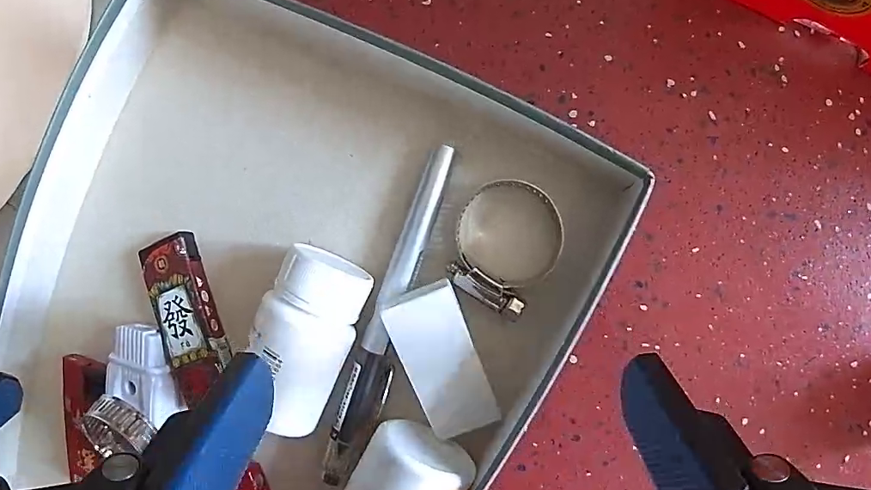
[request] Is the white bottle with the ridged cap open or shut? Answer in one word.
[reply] Shut
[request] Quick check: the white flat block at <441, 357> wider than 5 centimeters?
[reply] nope
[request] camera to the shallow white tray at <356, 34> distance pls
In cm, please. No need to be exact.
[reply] 16 centimeters
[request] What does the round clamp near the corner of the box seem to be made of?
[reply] It seems to be made of shiny metal.
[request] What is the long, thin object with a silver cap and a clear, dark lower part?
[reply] A pen or marker
